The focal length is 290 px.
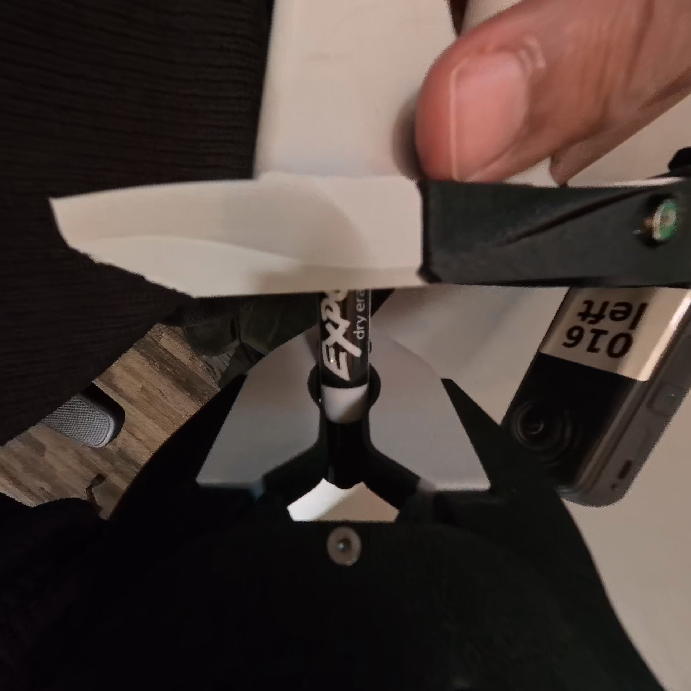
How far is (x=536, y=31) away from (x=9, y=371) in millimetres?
218

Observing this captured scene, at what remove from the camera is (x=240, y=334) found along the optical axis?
0.34m

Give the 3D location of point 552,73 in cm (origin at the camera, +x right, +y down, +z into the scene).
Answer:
(3.1, -4.0, 4.3)

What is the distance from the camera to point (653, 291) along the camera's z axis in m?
0.10

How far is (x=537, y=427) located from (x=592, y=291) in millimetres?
58

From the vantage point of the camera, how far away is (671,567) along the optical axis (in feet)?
0.71

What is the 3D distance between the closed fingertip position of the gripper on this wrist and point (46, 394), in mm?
167

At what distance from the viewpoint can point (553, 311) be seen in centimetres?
17.5

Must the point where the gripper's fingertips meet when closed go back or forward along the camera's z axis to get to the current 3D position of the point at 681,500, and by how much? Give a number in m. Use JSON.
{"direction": "forward", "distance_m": 0.049}

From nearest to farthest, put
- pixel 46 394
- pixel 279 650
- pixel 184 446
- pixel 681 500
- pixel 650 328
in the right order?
pixel 279 650 < pixel 184 446 < pixel 650 328 < pixel 46 394 < pixel 681 500

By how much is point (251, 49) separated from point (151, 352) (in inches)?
57.76

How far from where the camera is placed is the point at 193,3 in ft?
0.39

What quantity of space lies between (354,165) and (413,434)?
2.47 inches

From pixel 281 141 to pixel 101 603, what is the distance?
78 mm

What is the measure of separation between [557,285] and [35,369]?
222 mm

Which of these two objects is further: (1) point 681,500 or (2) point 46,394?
(1) point 681,500

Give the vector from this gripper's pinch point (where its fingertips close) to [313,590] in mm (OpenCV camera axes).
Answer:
(-5, 45, -101)

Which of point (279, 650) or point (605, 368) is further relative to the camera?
point (605, 368)

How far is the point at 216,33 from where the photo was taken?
12.6 centimetres

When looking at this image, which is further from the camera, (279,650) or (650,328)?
(650,328)

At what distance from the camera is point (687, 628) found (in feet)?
0.76

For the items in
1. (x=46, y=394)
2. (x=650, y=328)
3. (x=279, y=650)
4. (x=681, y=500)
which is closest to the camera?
(x=279, y=650)

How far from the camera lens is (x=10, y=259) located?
0.12m

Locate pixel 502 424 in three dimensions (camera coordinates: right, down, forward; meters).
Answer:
(0.071, 0.035, 0.131)

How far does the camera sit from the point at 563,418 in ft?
0.36

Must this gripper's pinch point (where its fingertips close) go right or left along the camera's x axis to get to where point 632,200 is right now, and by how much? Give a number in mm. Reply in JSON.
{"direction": "right", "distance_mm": 46}

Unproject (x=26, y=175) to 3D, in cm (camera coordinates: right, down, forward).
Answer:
(-11.9, -6.3, 10.8)
